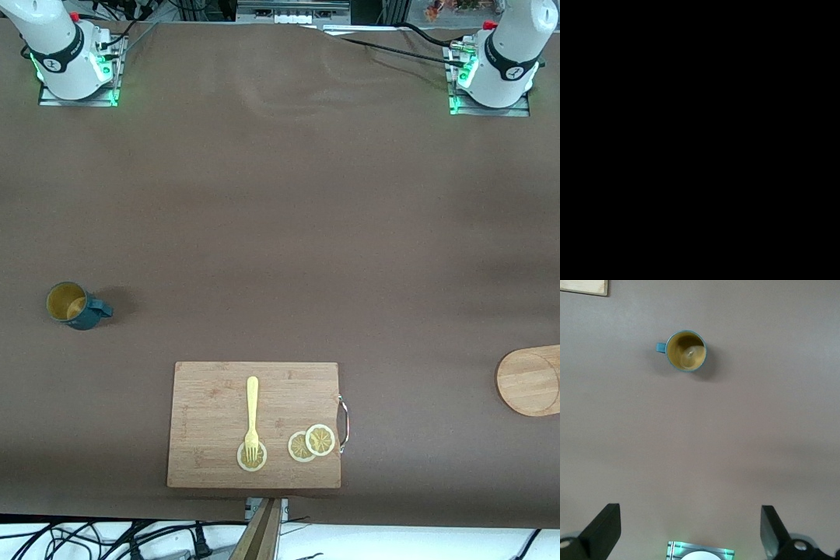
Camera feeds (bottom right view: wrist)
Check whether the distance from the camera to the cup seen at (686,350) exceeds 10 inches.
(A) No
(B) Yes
(B)
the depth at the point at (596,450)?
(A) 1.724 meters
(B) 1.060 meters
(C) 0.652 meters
(C)
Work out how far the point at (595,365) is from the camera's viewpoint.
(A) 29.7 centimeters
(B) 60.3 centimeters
(B)
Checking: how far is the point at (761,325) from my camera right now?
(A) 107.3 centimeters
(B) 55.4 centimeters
(B)
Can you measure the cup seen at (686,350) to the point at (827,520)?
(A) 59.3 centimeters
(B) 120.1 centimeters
(A)
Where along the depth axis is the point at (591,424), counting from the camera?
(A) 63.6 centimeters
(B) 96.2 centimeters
(A)
